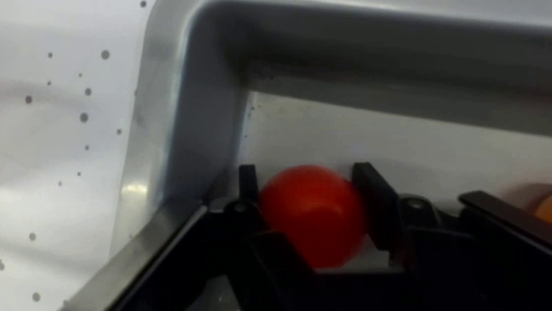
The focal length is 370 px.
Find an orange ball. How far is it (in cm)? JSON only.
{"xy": [551, 212], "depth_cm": 13.1}
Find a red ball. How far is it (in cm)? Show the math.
Position in the image: (310, 200)
Edges: (278, 174), (356, 250)
Size in the image = √((356 − 278)² + (250 − 174)²) = 109 px
True size ≈ 4.3 cm
Distance = focal length × true size / size in the image = 370 × 4.3 / 109 = 14.6 cm
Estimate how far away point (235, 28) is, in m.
0.140
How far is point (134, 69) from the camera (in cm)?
12.1
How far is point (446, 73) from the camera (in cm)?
14.8
